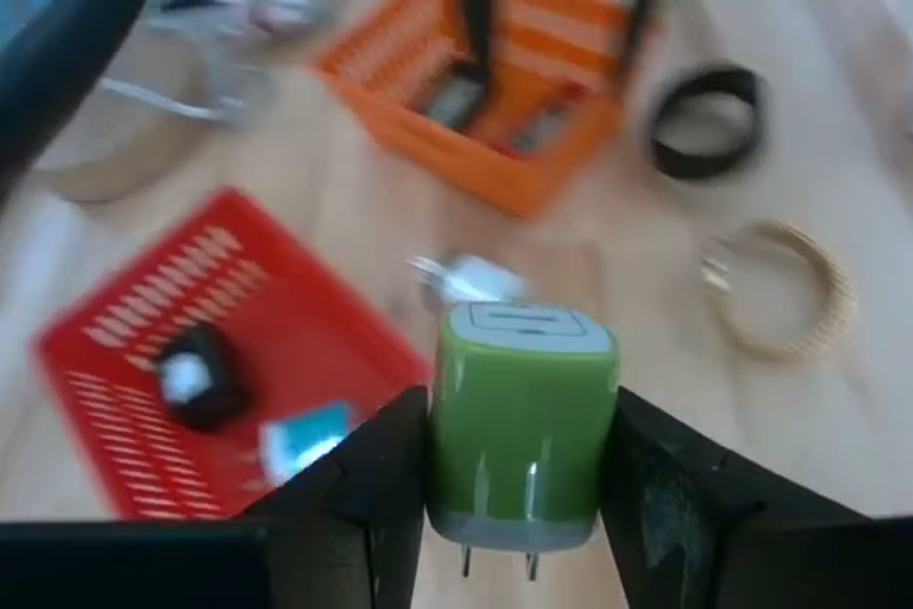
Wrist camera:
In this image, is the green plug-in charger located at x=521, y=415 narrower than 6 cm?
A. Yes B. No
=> A. Yes
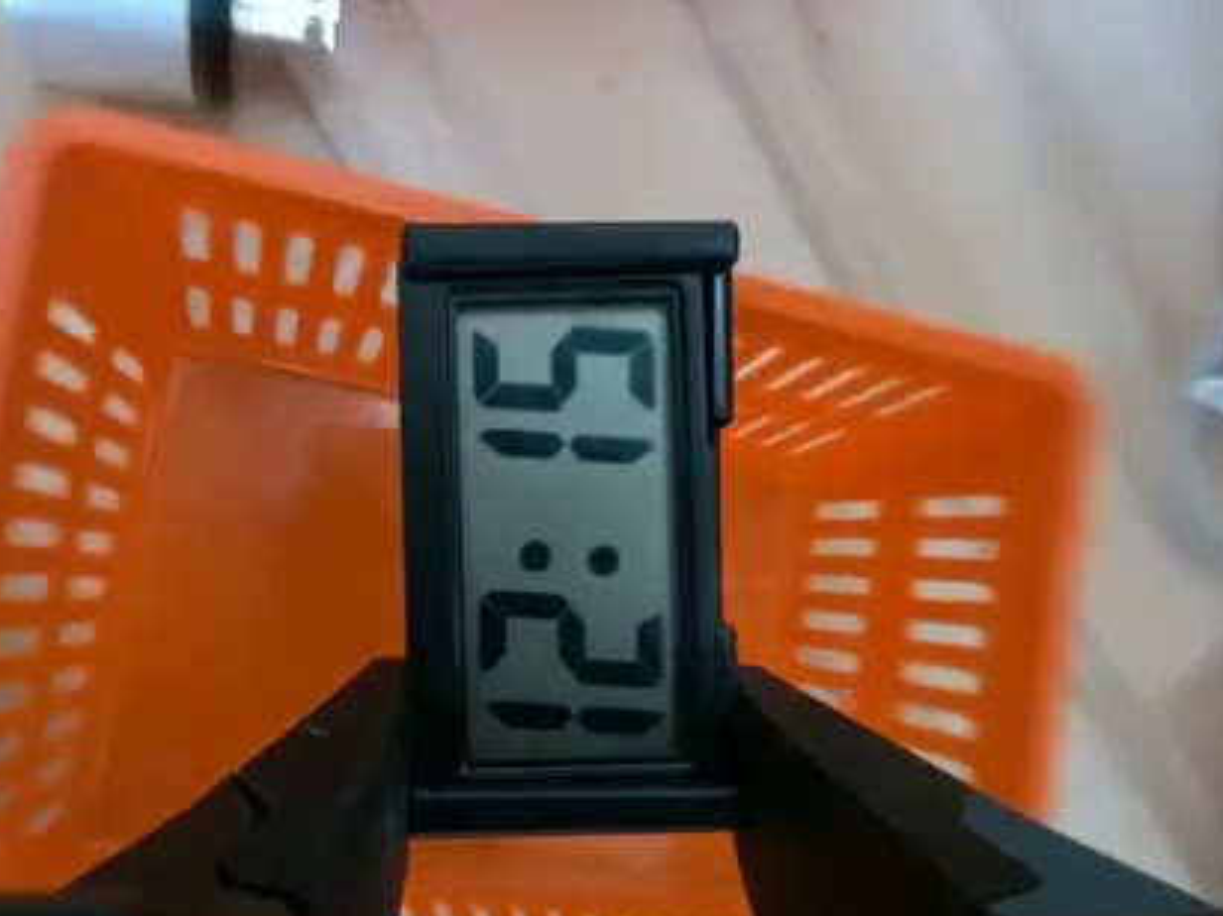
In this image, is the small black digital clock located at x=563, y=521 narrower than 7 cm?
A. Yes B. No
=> A. Yes
